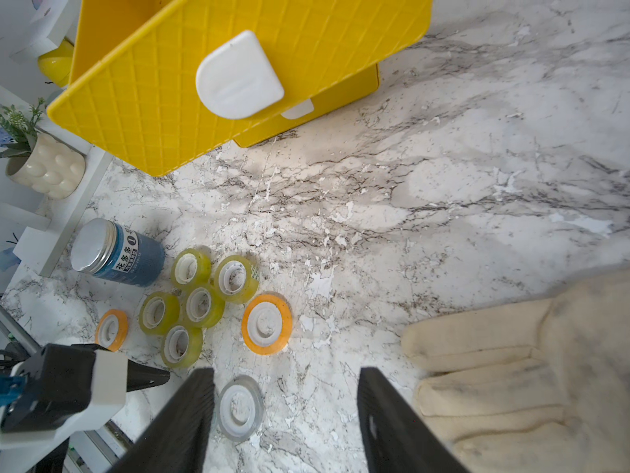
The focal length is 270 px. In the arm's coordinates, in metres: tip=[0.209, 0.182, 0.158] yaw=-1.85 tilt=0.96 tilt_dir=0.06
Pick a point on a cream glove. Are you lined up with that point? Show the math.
Cream glove: at (532, 367)
Spot straight below the gripper: (356, 372)
Offset right in the image ≈ 0.115 m
Offset up in the image ≈ 0.006 m
Image right, in the arm's axes = (cos(yaw), sin(yaw)) = (cos(-1.85), sin(-1.85)) = (-0.276, -0.961)
Image up, in the arm's axes = (-sin(yaw), cos(yaw)) = (0.961, -0.276)
Move = offset right * image right + offset up * image up = 0.115 * (-0.276, -0.961) + 0.006 * (0.961, -0.276) = (-0.026, -0.112) m
New position = tip + move = (0.209, 0.182) + (-0.026, -0.112) = (0.183, 0.070) m
Length of the move = sqrt((-0.026)^2 + (-0.112)^2) = 0.115 m
Lined up (within 0.02 m)? 0.115 >= 0.02, so no
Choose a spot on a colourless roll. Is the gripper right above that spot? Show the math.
Colourless roll: at (239, 407)
Spot straight below the gripper: (356, 372)
Offset right in the image ≈ -0.114 m
Offset up in the image ≈ -0.031 m
Image right, in the arm's axes = (cos(yaw), sin(yaw)) = (cos(-1.85), sin(-1.85)) = (-0.276, -0.961)
Image up, in the arm's axes = (-sin(yaw), cos(yaw)) = (0.961, -0.276)
Move = offset right * image right + offset up * image up = -0.114 * (-0.276, -0.961) + (-0.031) * (0.961, -0.276) = (0.002, 0.118) m
New position = tip + move = (0.209, 0.182) + (0.002, 0.118) = (0.211, 0.300) m
Length of the move = sqrt(0.002^2 + 0.118^2) = 0.118 m
Lined up (within 0.02 m)? 0.118 >= 0.02, so no
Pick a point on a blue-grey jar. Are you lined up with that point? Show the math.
Blue-grey jar: at (119, 256)
Spot straight below the gripper: (356, 372)
Offset right in the image ≈ -0.249 m
Offset up in the image ≈ 0.110 m
Image right, in the arm's axes = (cos(yaw), sin(yaw)) = (cos(-1.85), sin(-1.85)) = (-0.276, -0.961)
Image up, in the arm's axes = (-sin(yaw), cos(yaw)) = (0.961, -0.276)
Move = offset right * image right + offset up * image up = -0.249 * (-0.276, -0.961) + 0.110 * (0.961, -0.276) = (0.174, 0.209) m
New position = tip + move = (0.209, 0.182) + (0.174, 0.209) = (0.383, 0.391) m
Length of the move = sqrt(0.174^2 + 0.209^2) = 0.272 m
Lined up (within 0.02 m)? 0.272 >= 0.02, so no
